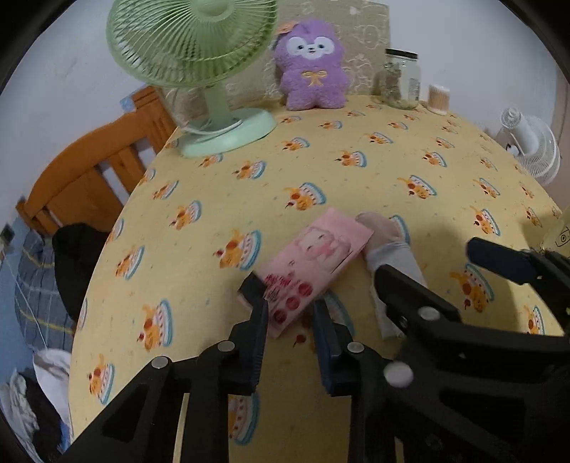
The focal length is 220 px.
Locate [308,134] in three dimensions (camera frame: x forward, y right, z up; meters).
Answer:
(0.282, 0.030, 0.164)

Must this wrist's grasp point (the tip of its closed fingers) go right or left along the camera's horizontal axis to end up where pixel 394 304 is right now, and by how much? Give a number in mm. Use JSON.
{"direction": "right", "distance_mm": 42}

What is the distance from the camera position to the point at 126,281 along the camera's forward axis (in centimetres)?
15.9

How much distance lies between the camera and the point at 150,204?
22.8 cm

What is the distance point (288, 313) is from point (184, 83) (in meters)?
0.257

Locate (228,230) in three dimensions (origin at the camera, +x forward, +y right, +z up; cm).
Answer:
(17.9, -4.9, 1.5)

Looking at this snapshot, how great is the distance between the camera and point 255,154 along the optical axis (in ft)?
0.854

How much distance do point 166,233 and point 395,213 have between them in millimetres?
210

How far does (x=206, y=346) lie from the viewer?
120 millimetres

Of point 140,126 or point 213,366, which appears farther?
point 140,126

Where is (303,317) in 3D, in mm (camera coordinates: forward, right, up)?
(126, 9, -40)

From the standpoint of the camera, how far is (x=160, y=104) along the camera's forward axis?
0.361 m

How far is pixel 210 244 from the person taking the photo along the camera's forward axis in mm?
172

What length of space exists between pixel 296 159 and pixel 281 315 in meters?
0.182

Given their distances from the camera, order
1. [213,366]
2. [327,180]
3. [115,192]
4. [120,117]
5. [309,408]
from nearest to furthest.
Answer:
[213,366], [309,408], [327,180], [120,117], [115,192]

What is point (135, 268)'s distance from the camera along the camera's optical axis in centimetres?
16.7

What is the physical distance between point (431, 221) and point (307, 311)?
0.130m

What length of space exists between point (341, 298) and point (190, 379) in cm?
9.7

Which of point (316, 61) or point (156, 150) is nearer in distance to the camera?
point (316, 61)

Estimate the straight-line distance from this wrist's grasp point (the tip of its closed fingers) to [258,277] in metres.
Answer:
0.027

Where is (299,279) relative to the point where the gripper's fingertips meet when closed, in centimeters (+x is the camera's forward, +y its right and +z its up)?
(0.2, 0.8, 1.6)

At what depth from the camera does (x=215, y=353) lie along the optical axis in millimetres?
71

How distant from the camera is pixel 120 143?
0.398 metres

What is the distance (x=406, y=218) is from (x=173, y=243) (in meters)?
0.203

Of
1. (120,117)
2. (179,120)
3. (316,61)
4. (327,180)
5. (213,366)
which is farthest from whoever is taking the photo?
(120,117)

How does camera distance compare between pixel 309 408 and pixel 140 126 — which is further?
pixel 140 126

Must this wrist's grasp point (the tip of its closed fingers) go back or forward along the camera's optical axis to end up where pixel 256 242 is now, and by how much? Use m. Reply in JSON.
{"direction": "forward", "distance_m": 0.037}
